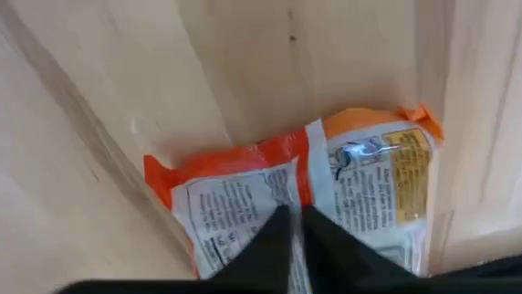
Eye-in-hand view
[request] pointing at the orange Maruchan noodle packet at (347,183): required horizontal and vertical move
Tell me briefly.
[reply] 0.018 metres to the right and 0.012 metres up.
